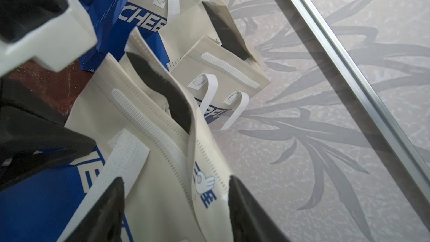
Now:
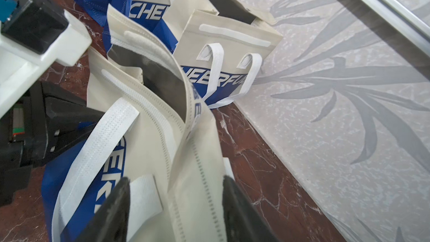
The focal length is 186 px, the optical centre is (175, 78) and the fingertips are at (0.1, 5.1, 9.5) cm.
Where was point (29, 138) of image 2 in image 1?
out of view
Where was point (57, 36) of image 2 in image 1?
[44, 21]
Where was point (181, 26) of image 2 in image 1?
[178, 46]
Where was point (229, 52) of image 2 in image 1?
[221, 86]
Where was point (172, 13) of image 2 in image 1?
[170, 29]
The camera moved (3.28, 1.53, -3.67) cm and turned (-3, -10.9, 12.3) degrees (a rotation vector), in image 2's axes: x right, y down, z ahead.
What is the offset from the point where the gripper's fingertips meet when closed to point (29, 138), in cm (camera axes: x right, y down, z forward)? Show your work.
Same point in image 1: out of view, so can't triangulate
Estimated depth ≈ 13.5 cm
Right of the camera ≈ -10.6 cm
Down from the camera ≈ 4.1 cm
From the fingertips = (right, down, depth) − fingertips = (-10.6, 4.1, 13.5) − (0.1, 5.1, 9.5) = (-10.7, -1.0, 4.0) cm
Would closing now pinch that exact spot? no
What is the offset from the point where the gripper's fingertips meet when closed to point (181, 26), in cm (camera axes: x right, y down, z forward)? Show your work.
Same point in image 1: (178, 46)
Lens distortion: small
Corrected for the turn = (178, 46) rotated by (3, 10.9, -12.3) degrees = (206, 31)
Shift in x = 206 − 181 = 25 px
Pixels from centre = 206 − 175 = 31 px
Depth = (focal length × move right − pixels from centre × move ahead) / shift = (186 × 3.28 − 31 × (-3.67)) / 25 = (610.08 − (-113.77)) / 25 = 723.85 / 25 = 29.0 cm
Right of the camera ≈ 0.9 cm
Down from the camera ≈ -7.6 cm
From the fingertips = (right, down, depth) − fingertips = (0.9, -7.6, 29.0) − (0.1, 5.1, 9.5) = (0.8, -12.7, 19.5) cm
Would closing now pinch that exact spot? no
